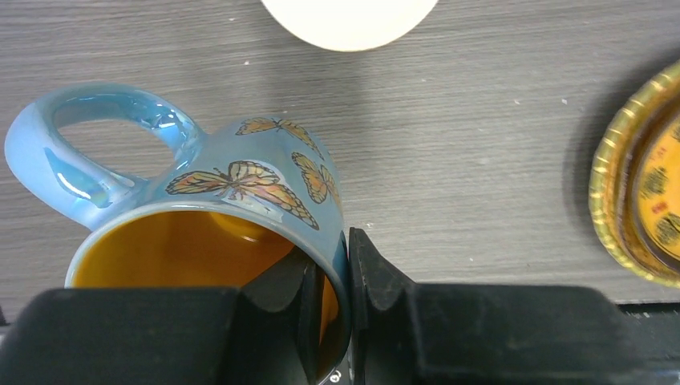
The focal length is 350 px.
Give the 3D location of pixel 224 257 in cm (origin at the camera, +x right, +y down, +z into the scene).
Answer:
(-5.1, 2.8, 15.3)

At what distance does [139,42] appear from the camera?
258mm

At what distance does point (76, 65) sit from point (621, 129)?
40.2cm

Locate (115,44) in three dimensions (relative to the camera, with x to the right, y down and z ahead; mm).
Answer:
(-170, -113, 260)

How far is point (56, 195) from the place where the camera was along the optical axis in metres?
0.095

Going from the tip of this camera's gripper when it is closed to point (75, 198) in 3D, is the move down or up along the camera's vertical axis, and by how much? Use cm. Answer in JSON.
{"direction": "up", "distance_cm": 1.7}

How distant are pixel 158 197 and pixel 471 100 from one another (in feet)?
0.759

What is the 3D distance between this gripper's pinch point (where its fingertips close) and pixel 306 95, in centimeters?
14.8

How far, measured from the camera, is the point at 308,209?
4.21 inches

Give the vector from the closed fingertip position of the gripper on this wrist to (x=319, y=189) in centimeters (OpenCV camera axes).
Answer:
(-0.4, -2.0, -2.5)

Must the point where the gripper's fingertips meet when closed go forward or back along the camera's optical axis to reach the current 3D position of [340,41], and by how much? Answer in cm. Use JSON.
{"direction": "forward", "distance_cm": 4.2}

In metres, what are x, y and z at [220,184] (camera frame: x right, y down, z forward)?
(-0.034, -0.002, 0.098)

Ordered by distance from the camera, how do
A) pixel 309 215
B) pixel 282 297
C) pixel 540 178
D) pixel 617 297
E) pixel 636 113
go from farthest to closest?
pixel 617 297
pixel 540 178
pixel 636 113
pixel 309 215
pixel 282 297

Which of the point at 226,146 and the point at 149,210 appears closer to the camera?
the point at 149,210

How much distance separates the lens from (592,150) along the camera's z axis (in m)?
0.263

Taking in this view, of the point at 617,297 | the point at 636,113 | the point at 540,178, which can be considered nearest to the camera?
the point at 636,113

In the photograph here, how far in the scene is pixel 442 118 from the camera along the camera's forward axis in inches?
10.31

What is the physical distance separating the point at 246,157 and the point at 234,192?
0.020 m

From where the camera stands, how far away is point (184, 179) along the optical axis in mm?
100

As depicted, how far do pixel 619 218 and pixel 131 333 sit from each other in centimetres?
30.8

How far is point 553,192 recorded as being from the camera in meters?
0.272

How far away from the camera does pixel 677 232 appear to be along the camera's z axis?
0.816 feet

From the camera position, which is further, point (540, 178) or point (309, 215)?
point (540, 178)

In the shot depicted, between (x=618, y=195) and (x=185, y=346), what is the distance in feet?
0.982

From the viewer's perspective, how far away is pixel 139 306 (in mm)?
33

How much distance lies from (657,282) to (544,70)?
0.183 meters

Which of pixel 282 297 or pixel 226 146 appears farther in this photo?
pixel 226 146
